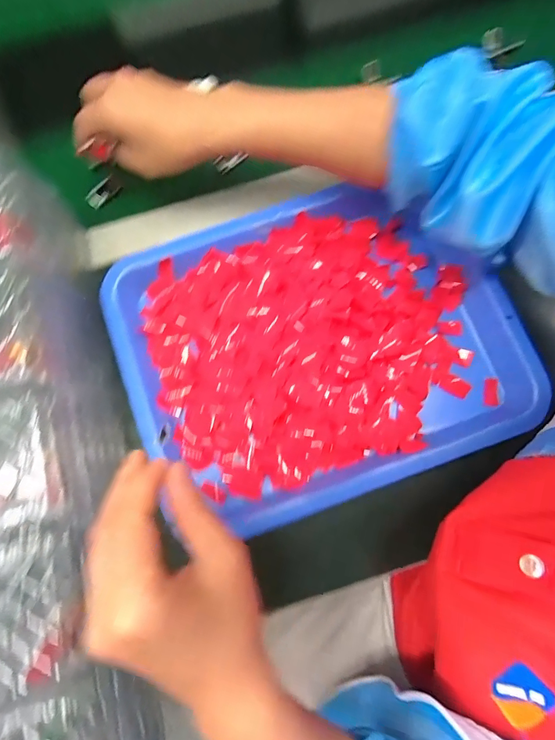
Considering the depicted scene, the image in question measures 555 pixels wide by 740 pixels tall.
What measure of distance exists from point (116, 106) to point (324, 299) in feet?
0.711

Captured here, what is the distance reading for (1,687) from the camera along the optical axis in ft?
0.711

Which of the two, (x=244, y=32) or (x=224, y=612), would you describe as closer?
(x=224, y=612)

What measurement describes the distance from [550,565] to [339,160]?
0.304 m

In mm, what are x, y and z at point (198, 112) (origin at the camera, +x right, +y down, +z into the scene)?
(-59, -192, 302)

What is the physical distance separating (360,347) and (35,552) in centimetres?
27.4

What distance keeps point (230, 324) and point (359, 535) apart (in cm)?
21.6

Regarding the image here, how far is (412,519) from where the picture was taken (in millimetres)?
325

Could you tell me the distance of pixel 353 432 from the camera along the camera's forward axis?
13.34 inches

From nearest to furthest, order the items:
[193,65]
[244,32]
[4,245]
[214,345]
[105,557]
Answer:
[105,557], [4,245], [214,345], [244,32], [193,65]

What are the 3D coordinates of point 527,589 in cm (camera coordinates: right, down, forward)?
(13.4, 11.8, 20.7)

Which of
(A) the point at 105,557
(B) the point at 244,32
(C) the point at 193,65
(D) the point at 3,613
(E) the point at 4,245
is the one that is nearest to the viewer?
(A) the point at 105,557

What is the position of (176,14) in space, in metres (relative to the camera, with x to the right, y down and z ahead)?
(-0.305, -1.076, 1.234)

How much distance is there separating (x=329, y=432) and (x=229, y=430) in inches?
3.43

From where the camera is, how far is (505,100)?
0.249 m

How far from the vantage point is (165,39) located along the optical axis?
135.1cm

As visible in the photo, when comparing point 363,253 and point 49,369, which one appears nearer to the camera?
point 49,369

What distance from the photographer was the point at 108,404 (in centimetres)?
31.5

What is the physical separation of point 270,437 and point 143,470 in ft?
0.508

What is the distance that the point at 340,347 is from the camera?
1.123 feet

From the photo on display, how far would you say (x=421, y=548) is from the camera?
322 millimetres

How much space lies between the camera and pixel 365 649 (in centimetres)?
43.9

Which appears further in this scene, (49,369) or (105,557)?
(49,369)
